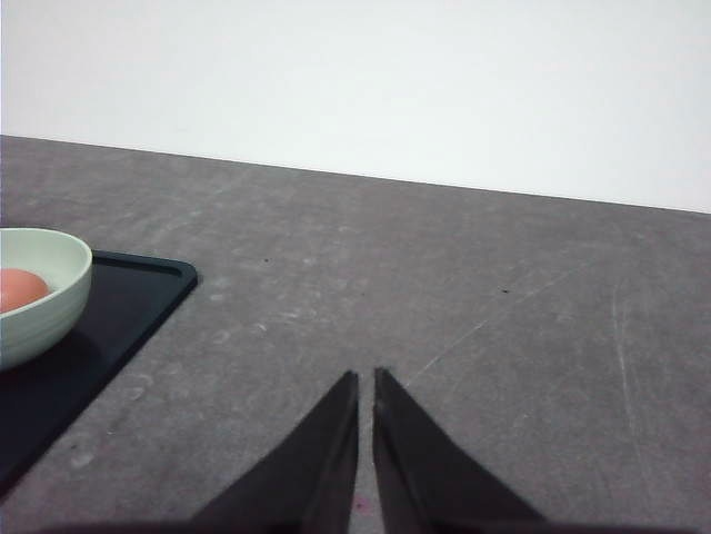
As the crow flies, the surface at (187, 445) to the surface at (403, 429) is 22.9 cm.
The surface at (110, 375) lies at roughly 32.5 cm from the camera.
Relative to the surface at (208, 272), the surface at (409, 86) is further back by 21.7 cm.
A string stretched from the surface at (299, 85) to the surface at (208, 272) would measure 35.1 cm.
Seen from the camera, the surface at (299, 85) lies at a depth of 69.3 cm.
